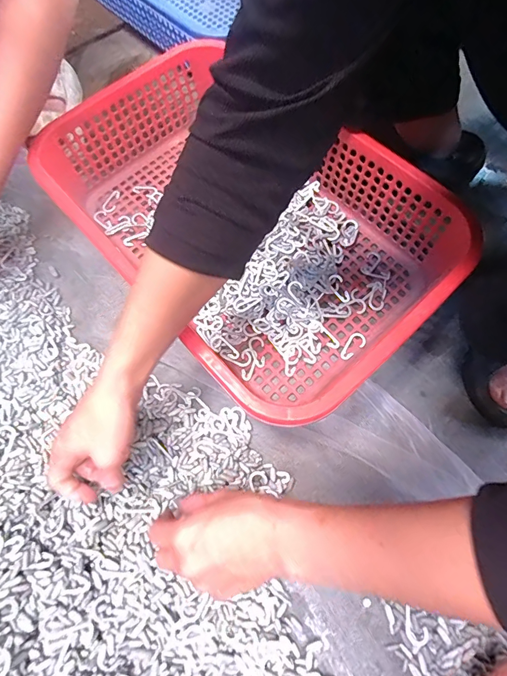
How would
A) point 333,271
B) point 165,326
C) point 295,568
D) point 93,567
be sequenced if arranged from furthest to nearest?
point 333,271 → point 93,567 → point 165,326 → point 295,568

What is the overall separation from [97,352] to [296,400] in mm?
235

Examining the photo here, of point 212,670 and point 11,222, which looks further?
point 11,222

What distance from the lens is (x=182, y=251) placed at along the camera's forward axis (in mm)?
261

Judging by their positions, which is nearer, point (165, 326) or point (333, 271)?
point (165, 326)

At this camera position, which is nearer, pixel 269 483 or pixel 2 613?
pixel 2 613

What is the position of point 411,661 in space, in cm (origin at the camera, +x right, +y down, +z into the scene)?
(13.4, 27.1, 34.1)

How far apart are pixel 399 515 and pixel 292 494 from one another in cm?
17.2

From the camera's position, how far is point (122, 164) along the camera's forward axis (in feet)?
1.777

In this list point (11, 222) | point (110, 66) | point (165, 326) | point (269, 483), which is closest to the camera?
point (165, 326)

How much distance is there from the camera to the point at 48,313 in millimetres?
474

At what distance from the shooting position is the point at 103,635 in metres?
0.328

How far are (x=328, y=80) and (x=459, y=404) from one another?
352mm

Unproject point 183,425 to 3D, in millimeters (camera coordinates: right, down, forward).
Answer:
(-73, 91, 415)

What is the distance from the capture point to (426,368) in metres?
0.435

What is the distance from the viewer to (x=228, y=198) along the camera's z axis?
0.251 m

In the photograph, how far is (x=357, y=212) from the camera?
0.496 meters

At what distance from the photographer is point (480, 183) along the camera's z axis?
51.8 centimetres

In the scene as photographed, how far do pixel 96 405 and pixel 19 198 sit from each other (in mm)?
366

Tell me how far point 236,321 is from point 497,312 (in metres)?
0.273

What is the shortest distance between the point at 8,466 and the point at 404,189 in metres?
0.495

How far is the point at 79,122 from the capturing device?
46.3cm

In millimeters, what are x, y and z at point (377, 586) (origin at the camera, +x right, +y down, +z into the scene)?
(71, 142, 231)
